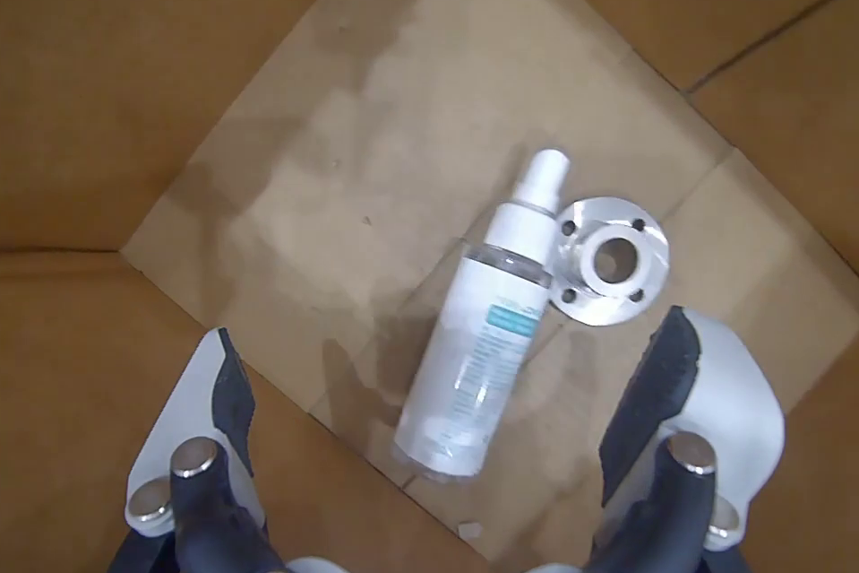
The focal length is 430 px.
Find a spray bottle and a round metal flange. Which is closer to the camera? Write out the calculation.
Spray bottle: pixel (497, 296), depth ≈ 16.1 cm
Round metal flange: pixel (613, 253), depth ≈ 18.6 cm
Comparison: 16.1 < 18.6
Closer to the camera: spray bottle
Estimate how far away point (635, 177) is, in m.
0.184
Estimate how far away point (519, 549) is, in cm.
20.8
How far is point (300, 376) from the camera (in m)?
0.200
